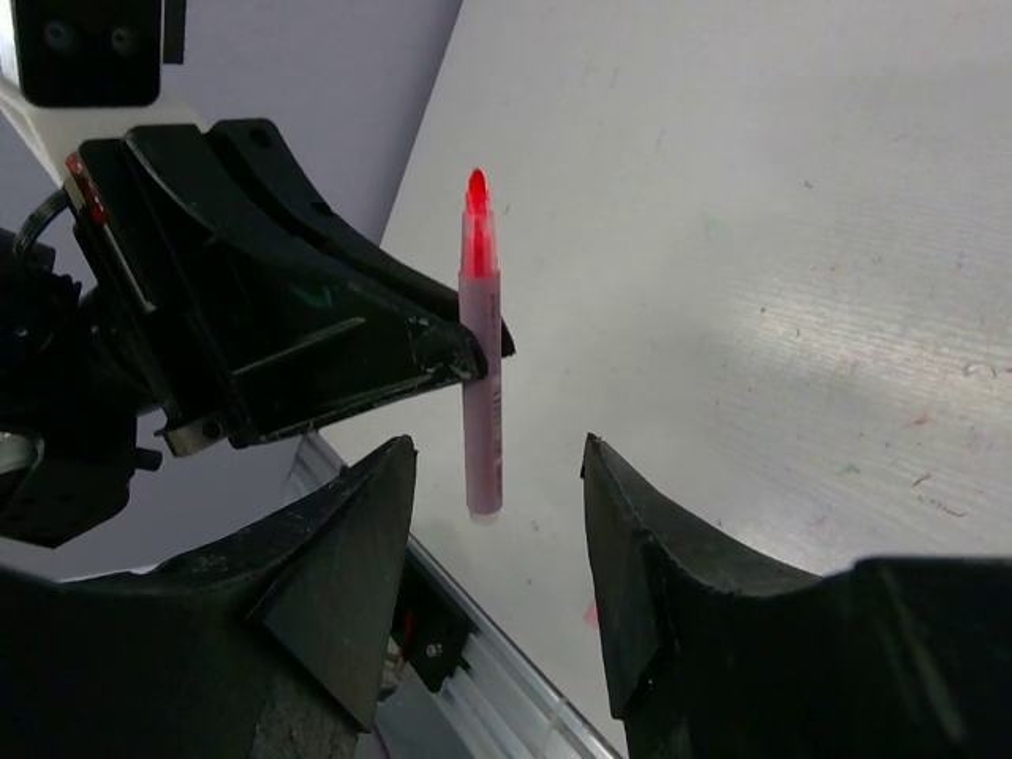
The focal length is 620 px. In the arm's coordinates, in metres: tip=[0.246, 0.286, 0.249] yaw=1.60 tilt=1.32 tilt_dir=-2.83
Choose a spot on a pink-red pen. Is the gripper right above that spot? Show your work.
Pink-red pen: at (479, 264)
Where the gripper would land: (877, 517)
Offset right in the picture ≈ 0.003 m
Offset up in the picture ≈ 0.046 m
Picture right, in the arm's axes = (cos(yaw), sin(yaw)) = (cos(1.60), sin(1.60)) = (-0.029, 1.000)
Picture up, in the arm's axes = (-sin(yaw), cos(yaw)) = (-1.000, -0.029)
Move = offset right × picture right + offset up × picture up = 0.003 × (-0.029, 1.000) + 0.046 × (-1.000, -0.029) = (-0.046, 0.002) m
Target = tip + move = (0.246, 0.286) + (-0.046, 0.002) = (0.200, 0.288) m
Length of the move = √((-0.046)² + 0.002²) = 0.046 m
Lined up (within 0.02 m)? 0.046 ≥ 0.02, so no
